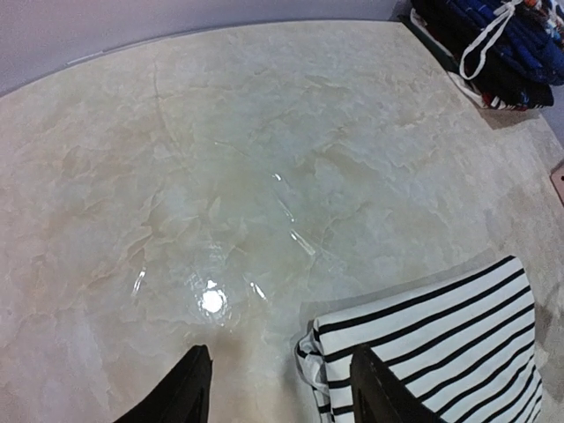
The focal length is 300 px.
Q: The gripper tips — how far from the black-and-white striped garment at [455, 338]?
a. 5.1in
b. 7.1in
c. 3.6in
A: b
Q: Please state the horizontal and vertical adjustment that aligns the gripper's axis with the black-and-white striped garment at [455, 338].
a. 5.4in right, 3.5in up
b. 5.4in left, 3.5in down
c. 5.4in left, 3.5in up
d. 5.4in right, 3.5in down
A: d
